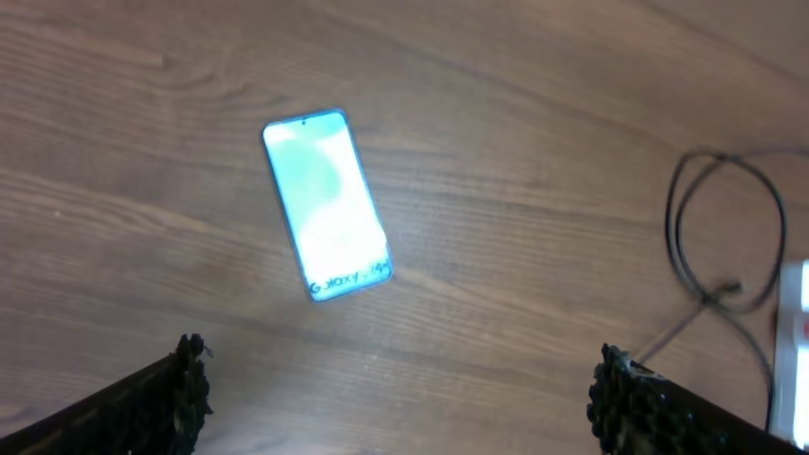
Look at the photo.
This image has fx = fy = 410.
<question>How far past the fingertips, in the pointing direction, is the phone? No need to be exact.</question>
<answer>About 10in along the axis.</answer>
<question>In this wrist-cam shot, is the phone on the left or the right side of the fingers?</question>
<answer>Left!</answer>
